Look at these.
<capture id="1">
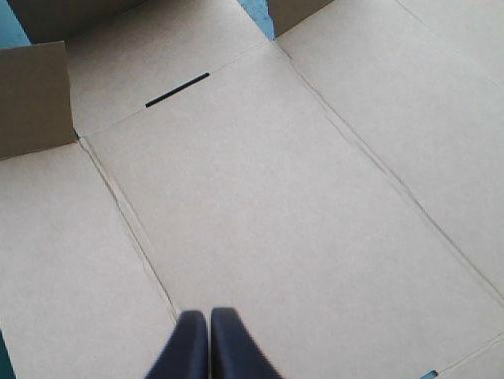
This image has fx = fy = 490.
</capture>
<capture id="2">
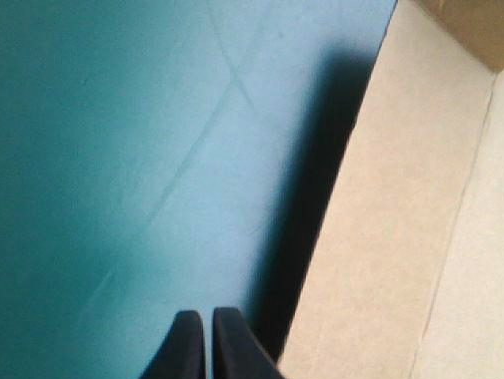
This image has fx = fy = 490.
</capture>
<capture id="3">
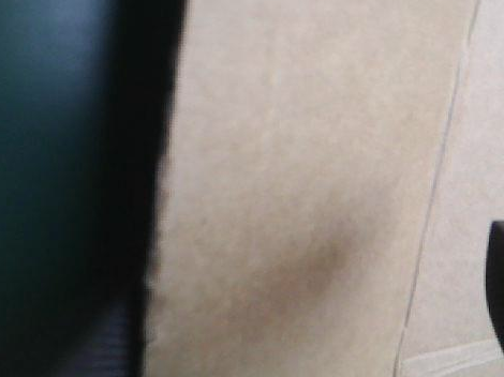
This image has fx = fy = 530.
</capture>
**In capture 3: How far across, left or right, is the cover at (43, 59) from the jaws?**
Looks like 2.1 inches to the left.

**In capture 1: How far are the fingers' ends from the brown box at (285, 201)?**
About 9.0 inches.

